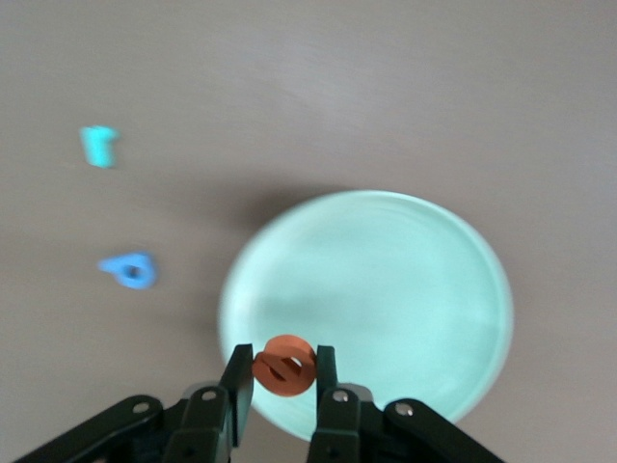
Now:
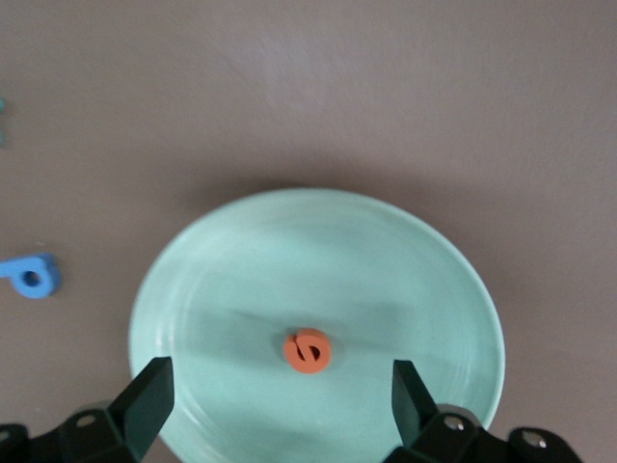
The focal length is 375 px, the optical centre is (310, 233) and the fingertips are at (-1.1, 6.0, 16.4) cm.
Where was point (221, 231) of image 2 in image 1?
[292, 229]
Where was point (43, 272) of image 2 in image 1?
[145, 266]
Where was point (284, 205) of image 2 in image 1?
[339, 205]
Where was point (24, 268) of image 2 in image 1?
[128, 264]
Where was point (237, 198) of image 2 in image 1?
[300, 201]
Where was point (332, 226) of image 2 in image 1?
[374, 219]
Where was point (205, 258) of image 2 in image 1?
[278, 253]
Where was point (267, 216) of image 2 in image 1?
[324, 214]
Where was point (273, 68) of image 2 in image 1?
[328, 102]
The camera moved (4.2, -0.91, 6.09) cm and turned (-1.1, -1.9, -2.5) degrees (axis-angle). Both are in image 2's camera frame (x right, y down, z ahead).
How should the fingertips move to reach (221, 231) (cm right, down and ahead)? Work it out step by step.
Same point in image 1: (292, 229)
Lens distortion: small
Corrected for the turn = (292, 229) rotated by (1.1, 1.9, 2.5) degrees = (305, 221)
Disparity in x = 305 - 221 = 84 px
Pixels from centre = 305 - 310 = -5 px
Depth = (focal length · move right - pixels from centre · move ahead) / disparity = (375 · 4.2 - (-5) · 6.09) / 84 = (1575 - (-30.45)) / 84 = 1605.45 / 84 = 19.1 cm
Right of the camera = (x - centre x) · depth / focal length = (221 - 310) · 19.1 / 375 = -4.5 cm
Down from the camera = (y - centre y) · depth / focal length = (231 - 233) · 19.1 / 375 = -0.1 cm
Offset = (right, down, depth) - fingertips = (-4.5, -0.1, 19.1) - (-1.1, 6.0, 16.4) = (-3.4, -6.1, 2.7) cm
Would closing now pinch that exact spot? no
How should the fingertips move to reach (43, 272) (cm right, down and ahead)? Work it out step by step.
Same point in image 1: (145, 266)
Lens distortion: small
Corrected for the turn = (145, 266) rotated by (1.1, 1.9, 2.5) degrees = (159, 252)
Disparity in x = 159 - 43 = 116 px
Pixels from centre = 159 - 310 = -151 px
Depth = (focal length · move right - pixels from centre · move ahead) / disparity = (375 · 4.2 - (-151) · 6.09) / 116 = (1575 - (-919.59)) / 116 = 2494.59 / 116 = 21.5 cm
Right of the camera ≈ -15.6 cm
Down from the camera ≈ 2.3 cm
Offset = (right, down, depth) - fingertips = (-15.6, 2.3, 21.5) - (-1.1, 6.0, 16.4) = (-14.5, -3.7, 5.1) cm
Would closing now pinch that exact spot? no
